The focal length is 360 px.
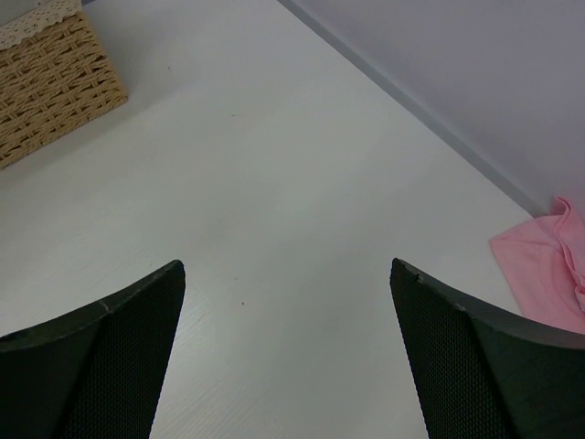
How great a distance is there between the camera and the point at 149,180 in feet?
1.471

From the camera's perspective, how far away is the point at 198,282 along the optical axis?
15.83 inches

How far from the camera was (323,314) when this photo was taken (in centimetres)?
39.7

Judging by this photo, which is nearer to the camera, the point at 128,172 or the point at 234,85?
the point at 128,172

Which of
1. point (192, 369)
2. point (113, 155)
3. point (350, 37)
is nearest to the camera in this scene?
point (192, 369)

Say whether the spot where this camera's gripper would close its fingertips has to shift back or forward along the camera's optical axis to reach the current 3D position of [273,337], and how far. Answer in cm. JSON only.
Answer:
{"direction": "forward", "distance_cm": 23.5}

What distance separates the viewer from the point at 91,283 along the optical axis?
39.4cm

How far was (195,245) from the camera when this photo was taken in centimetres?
41.9

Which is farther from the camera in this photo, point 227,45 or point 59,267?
point 227,45

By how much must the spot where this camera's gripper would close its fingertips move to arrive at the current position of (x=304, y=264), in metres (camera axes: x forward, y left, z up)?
(0.269, -0.018, -0.031)

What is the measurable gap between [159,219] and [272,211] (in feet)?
0.448

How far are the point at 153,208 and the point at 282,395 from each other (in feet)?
0.855

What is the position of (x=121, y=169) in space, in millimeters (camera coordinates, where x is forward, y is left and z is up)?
(452, 216, 64)

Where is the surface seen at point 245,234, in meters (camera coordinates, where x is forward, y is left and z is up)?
(0.428, 0.054, -0.017)

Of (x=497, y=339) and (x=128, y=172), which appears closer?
(x=497, y=339)

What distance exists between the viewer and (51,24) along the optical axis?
0.359 meters

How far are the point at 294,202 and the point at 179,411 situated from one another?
0.259 metres

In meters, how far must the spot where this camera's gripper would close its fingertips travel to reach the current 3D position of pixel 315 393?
0.268

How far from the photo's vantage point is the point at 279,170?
46.6cm

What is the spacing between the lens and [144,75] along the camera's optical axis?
514 millimetres

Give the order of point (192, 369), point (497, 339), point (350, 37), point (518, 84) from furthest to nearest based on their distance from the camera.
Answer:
point (350, 37)
point (518, 84)
point (192, 369)
point (497, 339)

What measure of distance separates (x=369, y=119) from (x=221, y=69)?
0.231 m

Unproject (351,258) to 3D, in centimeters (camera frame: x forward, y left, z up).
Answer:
(42.5, -7.2, -4.5)

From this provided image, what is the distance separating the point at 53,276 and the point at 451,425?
0.429 m

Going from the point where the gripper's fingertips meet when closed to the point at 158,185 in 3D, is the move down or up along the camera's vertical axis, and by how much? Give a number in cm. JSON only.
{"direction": "up", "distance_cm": 6.5}

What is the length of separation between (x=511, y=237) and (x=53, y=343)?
49.4 centimetres

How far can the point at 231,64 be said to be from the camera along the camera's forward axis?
53.4 centimetres
